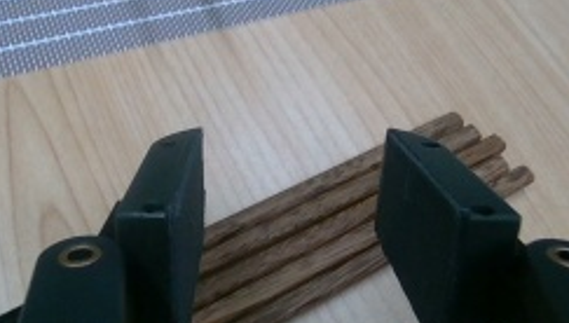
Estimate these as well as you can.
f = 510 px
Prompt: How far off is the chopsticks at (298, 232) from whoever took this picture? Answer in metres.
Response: 0.157 m

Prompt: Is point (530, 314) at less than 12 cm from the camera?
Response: yes

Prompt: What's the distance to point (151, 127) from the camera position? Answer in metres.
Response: 0.166 m

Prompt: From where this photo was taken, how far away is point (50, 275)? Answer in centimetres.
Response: 6.5 cm

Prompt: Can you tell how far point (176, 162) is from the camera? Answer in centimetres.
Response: 8.7 cm

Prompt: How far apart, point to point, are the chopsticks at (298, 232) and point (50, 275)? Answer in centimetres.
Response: 9.8 cm

